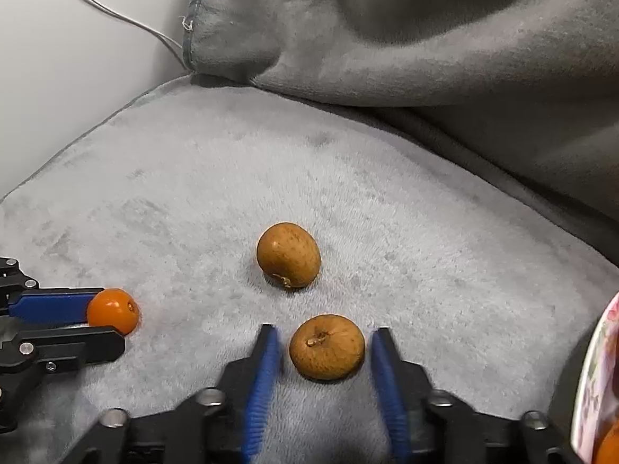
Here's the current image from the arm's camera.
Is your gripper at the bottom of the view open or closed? My gripper is open, with a gap between its two fingers.
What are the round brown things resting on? A grey cloth surface.
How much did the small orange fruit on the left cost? I can't tell its price from a photo.
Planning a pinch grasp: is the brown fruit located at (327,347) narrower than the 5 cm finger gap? Yes
